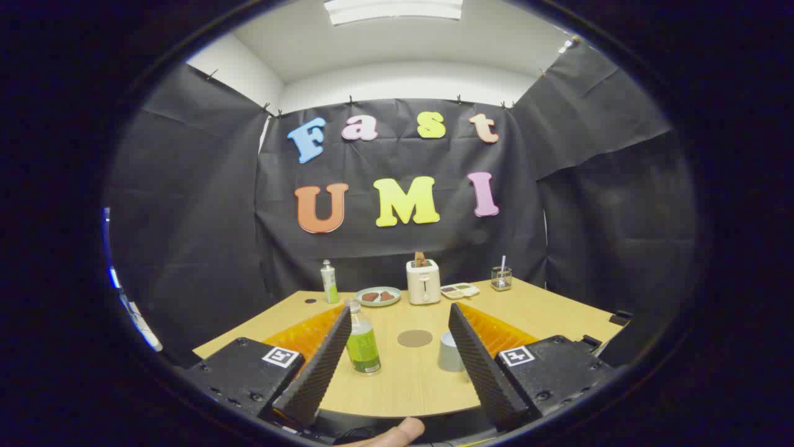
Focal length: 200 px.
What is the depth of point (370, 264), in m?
1.021
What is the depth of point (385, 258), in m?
1.029
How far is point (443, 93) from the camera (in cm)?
118.2
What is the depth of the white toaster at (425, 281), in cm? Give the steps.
Physical span ≈ 12.1 cm
Endpoints: (407, 283), (439, 280)
Apparent span = √((439 − 407)² + (283 − 280)²) = 32 px
Depth = focal length × physical span ÷ apparent span = 200 × 12.1 ÷ 32 = 75.6 cm
